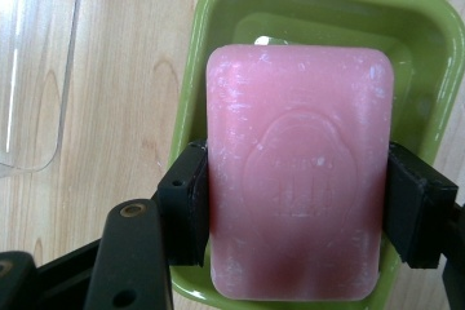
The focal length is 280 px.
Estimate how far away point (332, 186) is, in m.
0.066
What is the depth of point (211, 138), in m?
0.067
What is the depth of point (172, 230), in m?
0.063
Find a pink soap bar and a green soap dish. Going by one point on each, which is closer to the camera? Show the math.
Pink soap bar: pixel (299, 98), depth ≈ 6.2 cm
Green soap dish: pixel (411, 29), depth ≈ 9.1 cm
Depths: 6.2 < 9.1
Closer to the camera: pink soap bar
